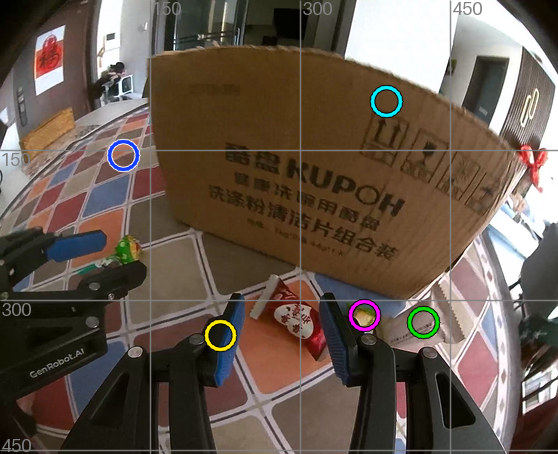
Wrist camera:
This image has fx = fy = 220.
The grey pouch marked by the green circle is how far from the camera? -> 11.3 centimetres
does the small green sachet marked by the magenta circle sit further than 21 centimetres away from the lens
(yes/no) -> no
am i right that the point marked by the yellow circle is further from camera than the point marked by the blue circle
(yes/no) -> no
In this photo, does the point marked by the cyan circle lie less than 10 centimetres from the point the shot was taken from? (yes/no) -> yes
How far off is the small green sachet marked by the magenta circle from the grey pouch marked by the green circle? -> 4.3 centimetres
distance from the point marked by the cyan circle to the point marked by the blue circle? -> 38.5 centimetres
